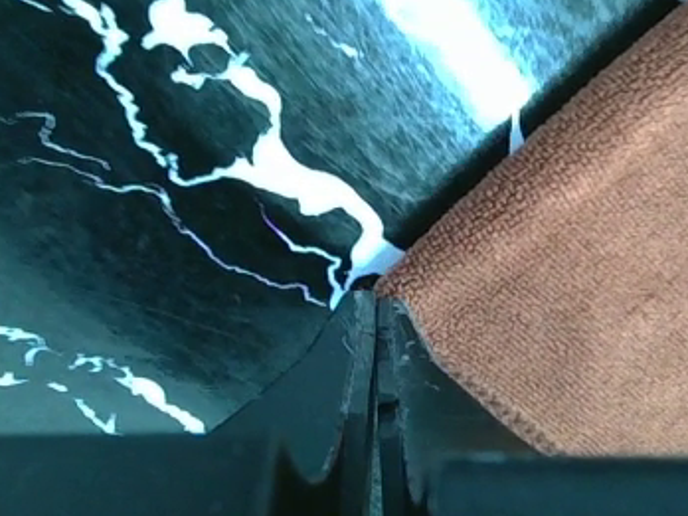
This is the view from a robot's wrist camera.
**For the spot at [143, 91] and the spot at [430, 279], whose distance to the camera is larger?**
the spot at [430, 279]

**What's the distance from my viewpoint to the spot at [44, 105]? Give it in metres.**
0.126 metres

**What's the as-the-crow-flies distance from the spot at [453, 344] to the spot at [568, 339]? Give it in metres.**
0.061 metres

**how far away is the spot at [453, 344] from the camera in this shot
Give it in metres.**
0.114 metres

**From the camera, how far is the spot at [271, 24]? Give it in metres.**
0.128 metres

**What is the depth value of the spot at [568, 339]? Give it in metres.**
0.166 metres

